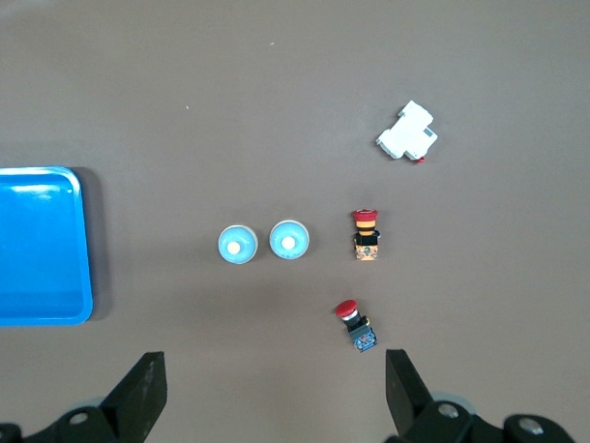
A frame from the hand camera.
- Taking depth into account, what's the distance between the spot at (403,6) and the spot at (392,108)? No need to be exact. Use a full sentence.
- A straight line from the spot at (403,6) to the spot at (392,108) would be 15 cm long.
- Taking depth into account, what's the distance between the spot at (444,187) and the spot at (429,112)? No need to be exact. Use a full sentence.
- A straight line from the spot at (444,187) to the spot at (429,112) would be 12 cm long.
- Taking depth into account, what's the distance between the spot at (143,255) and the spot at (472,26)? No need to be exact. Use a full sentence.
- A straight line from the spot at (143,255) to the spot at (472,26) would be 64 cm long.
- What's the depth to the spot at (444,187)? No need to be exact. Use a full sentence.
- In camera coordinates, the spot at (444,187) has a depth of 59 cm.
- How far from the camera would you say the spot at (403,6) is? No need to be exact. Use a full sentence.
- The depth of the spot at (403,6) is 56 cm.
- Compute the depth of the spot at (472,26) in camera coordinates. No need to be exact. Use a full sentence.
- Looking through the camera, the spot at (472,26) is about 56 cm away.
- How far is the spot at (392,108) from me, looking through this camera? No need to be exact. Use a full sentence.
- The spot at (392,108) appears at a camera distance of 58 cm.
